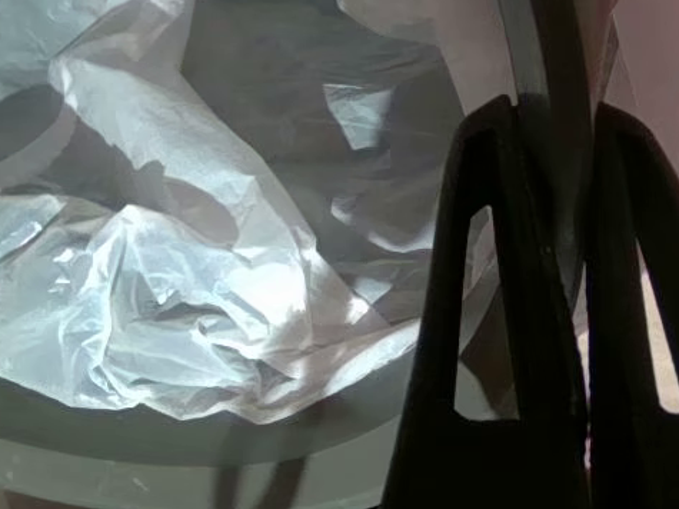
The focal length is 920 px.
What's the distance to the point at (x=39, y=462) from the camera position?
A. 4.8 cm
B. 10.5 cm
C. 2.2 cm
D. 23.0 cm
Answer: D
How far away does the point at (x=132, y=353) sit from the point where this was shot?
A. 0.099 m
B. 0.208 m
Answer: B
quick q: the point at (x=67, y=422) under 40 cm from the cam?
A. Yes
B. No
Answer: A
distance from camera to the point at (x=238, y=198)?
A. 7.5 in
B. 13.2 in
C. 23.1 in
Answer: A
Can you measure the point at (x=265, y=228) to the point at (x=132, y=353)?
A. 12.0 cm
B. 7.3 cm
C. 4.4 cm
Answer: C
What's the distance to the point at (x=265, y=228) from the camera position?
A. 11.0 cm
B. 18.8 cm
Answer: B
